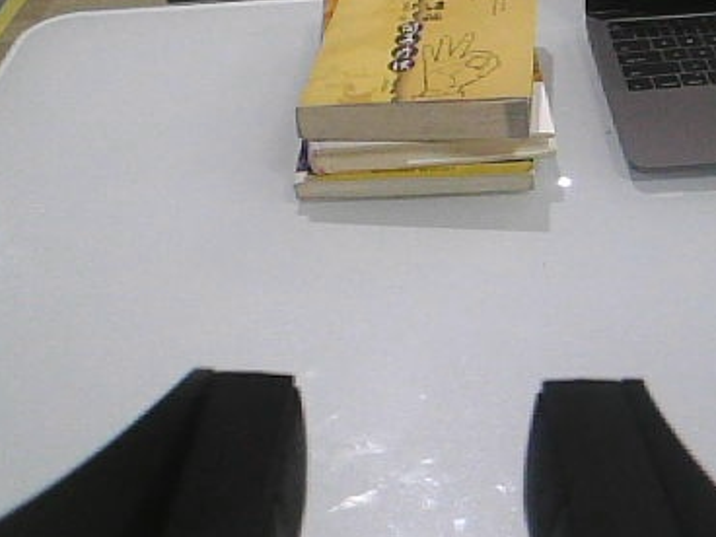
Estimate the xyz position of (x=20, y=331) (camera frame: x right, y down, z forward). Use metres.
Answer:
(-0.187, 0.035, 0.551)

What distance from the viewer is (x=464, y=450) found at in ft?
1.49

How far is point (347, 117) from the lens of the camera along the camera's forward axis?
580mm

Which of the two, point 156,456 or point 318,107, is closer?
point 156,456

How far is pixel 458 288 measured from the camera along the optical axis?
1.758 ft

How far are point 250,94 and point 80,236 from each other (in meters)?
0.18

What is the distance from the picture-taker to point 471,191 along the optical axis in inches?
23.52

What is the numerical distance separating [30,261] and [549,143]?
326 millimetres

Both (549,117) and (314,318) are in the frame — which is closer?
(314,318)

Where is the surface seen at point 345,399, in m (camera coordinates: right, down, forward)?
(-0.006, 0.066, 0.485)

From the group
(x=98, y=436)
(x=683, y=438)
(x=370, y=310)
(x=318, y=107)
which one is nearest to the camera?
(x=683, y=438)

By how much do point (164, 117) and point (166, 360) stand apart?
0.816 ft

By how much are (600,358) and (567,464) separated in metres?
0.40

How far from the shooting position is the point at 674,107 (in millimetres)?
631

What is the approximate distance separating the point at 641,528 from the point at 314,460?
38.3 centimetres

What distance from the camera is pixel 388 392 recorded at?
19.10 inches

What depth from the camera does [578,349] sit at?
49.2 cm

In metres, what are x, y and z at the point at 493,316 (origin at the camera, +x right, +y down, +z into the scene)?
(0.074, 0.026, 0.517)

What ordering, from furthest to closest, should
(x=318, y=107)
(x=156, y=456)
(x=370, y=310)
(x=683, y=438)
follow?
(x=318, y=107)
(x=370, y=310)
(x=683, y=438)
(x=156, y=456)

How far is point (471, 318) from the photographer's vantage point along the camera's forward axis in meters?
0.52

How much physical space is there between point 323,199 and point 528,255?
14.0 centimetres

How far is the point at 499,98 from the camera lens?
0.56 metres

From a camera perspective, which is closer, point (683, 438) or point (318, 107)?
point (683, 438)
